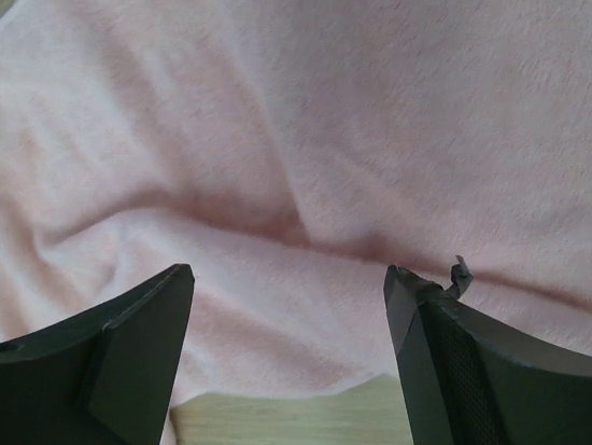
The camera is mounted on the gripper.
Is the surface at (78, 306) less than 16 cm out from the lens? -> No
